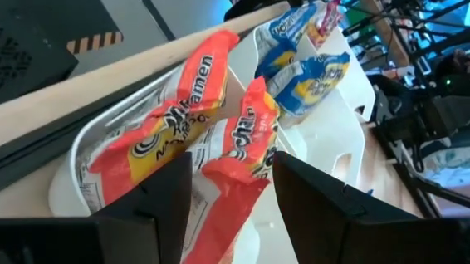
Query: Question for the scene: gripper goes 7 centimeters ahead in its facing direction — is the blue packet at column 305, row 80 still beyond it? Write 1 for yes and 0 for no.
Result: 1
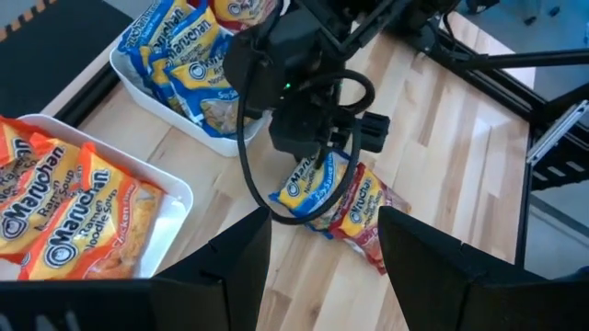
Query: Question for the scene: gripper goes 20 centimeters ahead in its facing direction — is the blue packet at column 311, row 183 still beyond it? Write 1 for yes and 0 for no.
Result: 1
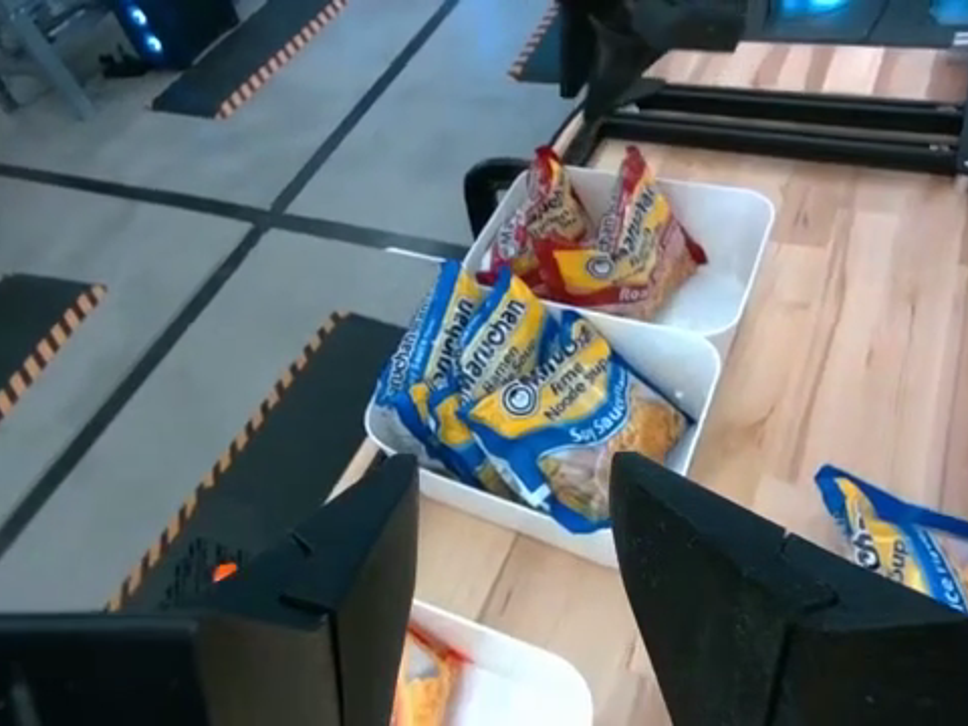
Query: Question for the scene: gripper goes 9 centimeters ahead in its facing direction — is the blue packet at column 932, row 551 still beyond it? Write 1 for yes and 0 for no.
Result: 1
